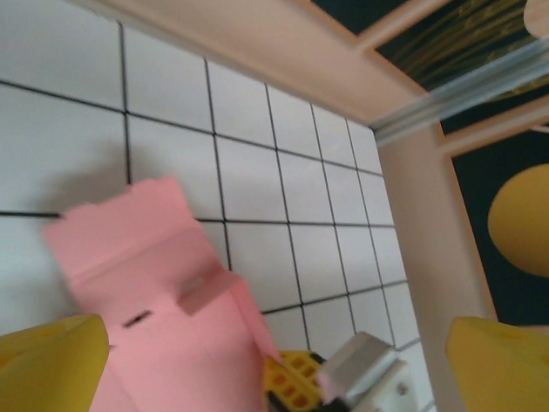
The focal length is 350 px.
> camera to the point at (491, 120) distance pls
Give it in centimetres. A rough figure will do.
61 cm
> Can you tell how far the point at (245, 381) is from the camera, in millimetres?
287 mm
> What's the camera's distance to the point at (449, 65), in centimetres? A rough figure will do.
57 cm
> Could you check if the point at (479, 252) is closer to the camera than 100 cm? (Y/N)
Y
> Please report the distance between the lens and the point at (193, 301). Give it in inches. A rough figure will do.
10 in
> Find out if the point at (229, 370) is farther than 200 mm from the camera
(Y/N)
Y
